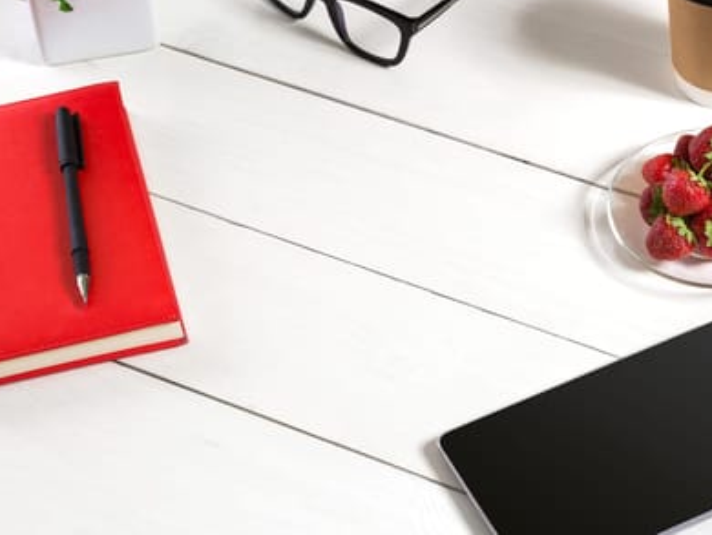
Quick question, how long is the pen clip? Answer in a sentence.
I'd say 0.04 metres.
How long is the black pen, measured along its longest visible side? Tell me briefly.
About 0.13 metres.
